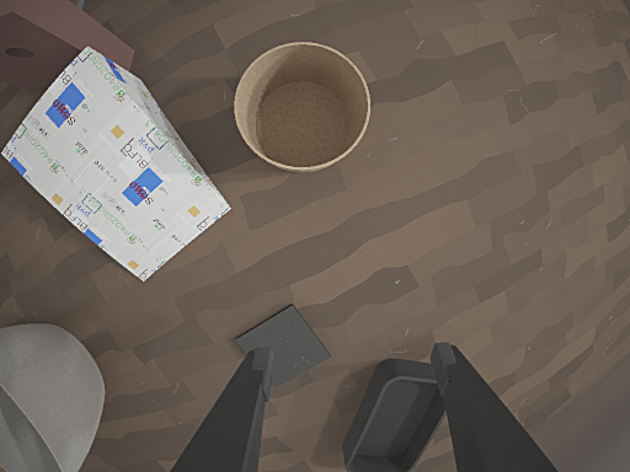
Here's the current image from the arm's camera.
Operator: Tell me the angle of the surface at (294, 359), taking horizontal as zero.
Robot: ~0°
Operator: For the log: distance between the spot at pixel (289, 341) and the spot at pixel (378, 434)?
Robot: ~13.3 cm
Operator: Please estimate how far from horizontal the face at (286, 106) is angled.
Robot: ~0°
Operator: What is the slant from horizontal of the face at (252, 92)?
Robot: ~88°
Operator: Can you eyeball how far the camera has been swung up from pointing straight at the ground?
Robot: ~9°
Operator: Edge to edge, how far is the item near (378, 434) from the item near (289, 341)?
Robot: ~4.1 cm
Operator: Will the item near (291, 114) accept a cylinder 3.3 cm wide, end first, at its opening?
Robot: Yes
